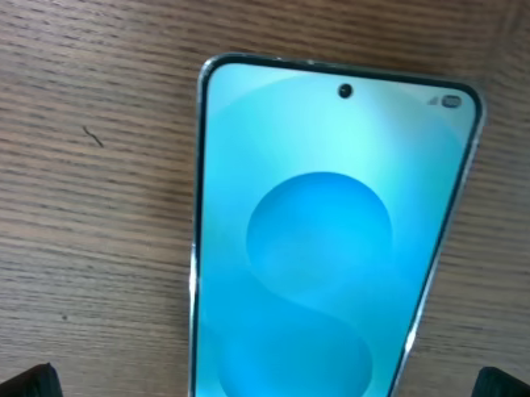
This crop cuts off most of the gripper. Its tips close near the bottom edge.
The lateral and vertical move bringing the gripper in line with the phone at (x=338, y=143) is 0.017 metres to the right and 0.046 metres up.
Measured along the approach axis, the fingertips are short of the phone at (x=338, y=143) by 0.035 metres.
